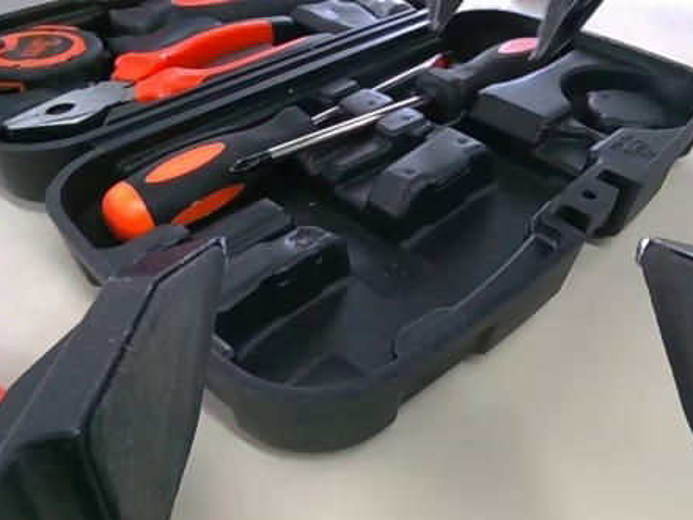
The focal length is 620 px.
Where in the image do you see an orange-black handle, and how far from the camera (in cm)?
(190, 170), 20.9 cm

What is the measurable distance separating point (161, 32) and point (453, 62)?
0.462 ft

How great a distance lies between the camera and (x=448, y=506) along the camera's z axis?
14.0 cm

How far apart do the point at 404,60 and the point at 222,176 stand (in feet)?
0.39

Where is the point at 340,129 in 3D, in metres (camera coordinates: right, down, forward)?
(-0.002, -0.049, 0.230)

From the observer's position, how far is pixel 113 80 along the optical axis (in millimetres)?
257

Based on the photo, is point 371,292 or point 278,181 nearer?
point 371,292

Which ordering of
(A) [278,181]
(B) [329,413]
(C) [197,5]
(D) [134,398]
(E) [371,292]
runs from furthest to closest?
(C) [197,5] → (A) [278,181] → (E) [371,292] → (B) [329,413] → (D) [134,398]

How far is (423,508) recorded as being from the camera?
140mm

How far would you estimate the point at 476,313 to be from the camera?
6.19 inches

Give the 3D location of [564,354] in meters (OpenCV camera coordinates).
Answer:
(0.061, 0.026, 0.171)

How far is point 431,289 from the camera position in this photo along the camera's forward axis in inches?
7.54

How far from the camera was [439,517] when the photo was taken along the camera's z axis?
0.453 feet

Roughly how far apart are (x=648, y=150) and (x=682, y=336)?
0.14 meters

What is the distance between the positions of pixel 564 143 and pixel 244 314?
0.459 ft

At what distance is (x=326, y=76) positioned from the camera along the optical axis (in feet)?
0.85

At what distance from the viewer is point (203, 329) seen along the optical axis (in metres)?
0.09

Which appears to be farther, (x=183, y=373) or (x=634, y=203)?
(x=634, y=203)
